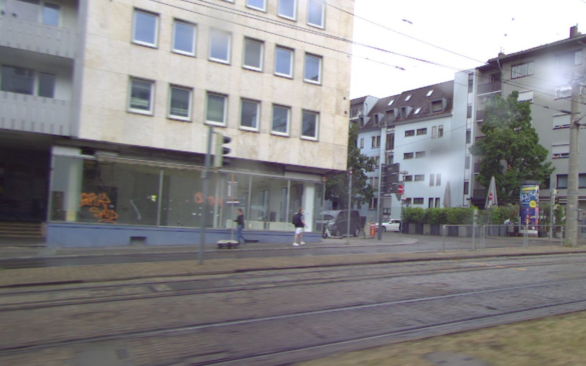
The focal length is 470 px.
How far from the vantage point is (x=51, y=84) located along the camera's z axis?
20581 mm

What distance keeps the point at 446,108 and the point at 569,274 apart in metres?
43.9

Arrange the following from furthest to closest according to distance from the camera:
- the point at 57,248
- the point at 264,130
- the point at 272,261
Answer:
1. the point at 264,130
2. the point at 57,248
3. the point at 272,261

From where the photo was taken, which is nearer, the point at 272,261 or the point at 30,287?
the point at 30,287

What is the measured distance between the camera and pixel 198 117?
21.3 m

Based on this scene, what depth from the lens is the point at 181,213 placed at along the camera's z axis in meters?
27.4

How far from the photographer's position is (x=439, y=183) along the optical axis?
168ft

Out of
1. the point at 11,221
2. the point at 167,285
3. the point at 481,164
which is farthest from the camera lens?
the point at 481,164

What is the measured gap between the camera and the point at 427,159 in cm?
5291

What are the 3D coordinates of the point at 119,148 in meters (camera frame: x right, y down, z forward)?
(-7.24, -1.36, 20.92)

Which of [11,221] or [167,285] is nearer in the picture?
[167,285]

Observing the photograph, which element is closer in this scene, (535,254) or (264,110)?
(535,254)

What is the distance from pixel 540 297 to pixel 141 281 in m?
7.16

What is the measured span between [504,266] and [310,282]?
539 centimetres

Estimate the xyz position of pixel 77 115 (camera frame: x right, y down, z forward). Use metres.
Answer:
(-8.26, -2.48, 19.51)

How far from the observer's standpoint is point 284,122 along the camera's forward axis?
2809 cm

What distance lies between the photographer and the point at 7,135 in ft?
73.9

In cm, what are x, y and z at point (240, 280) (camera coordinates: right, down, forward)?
(-98, 179, 899)

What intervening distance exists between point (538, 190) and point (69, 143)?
38.5 metres

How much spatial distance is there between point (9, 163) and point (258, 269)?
20.7m

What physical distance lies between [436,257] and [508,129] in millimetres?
28077

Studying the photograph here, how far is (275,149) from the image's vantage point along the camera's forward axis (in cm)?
2277

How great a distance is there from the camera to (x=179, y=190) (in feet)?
90.1
